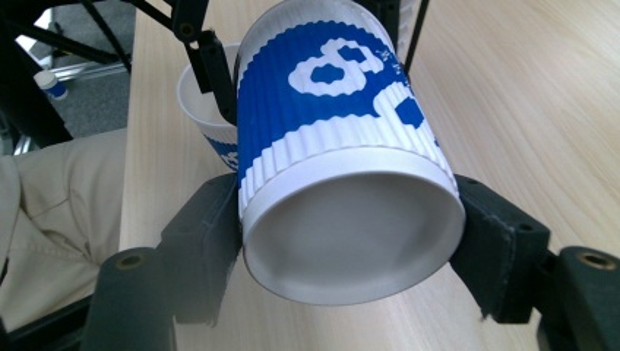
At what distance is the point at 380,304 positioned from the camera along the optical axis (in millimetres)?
226

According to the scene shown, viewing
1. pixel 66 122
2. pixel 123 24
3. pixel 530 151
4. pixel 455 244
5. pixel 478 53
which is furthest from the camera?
pixel 123 24

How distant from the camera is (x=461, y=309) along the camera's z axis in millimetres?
224

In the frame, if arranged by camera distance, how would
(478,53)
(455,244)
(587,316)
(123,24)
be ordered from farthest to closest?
(123,24)
(478,53)
(455,244)
(587,316)

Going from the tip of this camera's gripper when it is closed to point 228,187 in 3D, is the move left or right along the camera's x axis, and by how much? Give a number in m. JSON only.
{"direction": "left", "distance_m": 0.031}

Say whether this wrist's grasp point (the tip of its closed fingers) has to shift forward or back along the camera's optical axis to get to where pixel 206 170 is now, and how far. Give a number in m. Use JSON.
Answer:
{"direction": "forward", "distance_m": 0.176}

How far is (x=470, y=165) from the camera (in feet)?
0.918

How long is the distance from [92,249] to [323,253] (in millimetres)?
375

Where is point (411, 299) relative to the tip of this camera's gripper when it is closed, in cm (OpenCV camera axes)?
(6.5, 8.3, 11.5)

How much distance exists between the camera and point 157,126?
1.039ft

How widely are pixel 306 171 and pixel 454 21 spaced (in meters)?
0.406

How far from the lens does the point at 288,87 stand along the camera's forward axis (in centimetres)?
8.1

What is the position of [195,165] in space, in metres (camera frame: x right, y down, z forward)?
(-0.105, -0.008, 0.291)

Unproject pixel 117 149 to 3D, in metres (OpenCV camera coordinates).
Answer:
(-0.243, -0.032, 0.401)

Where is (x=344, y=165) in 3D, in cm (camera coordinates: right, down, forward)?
(0.7, -0.2, 6.4)

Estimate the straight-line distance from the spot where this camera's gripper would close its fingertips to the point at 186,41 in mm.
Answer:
80

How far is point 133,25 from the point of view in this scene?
146.5 centimetres

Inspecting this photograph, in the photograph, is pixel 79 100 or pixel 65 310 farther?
pixel 79 100

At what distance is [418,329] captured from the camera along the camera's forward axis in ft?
0.715

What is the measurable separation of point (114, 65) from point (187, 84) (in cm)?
137.5

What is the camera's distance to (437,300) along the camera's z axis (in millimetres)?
227

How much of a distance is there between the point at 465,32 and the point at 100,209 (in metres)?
0.474

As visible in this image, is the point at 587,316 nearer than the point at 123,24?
Yes

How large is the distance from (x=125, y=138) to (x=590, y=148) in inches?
20.24

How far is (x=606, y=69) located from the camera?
33.1cm

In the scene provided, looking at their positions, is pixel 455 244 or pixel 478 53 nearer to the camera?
pixel 455 244

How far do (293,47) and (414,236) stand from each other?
0.062 m
